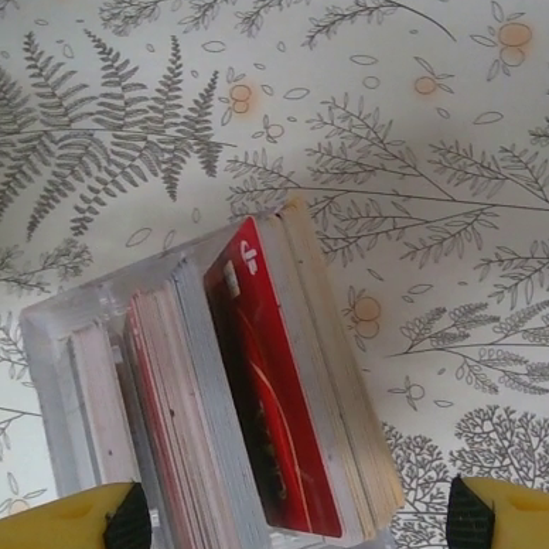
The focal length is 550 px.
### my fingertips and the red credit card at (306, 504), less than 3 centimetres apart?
nope

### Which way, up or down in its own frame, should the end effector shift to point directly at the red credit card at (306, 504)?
down

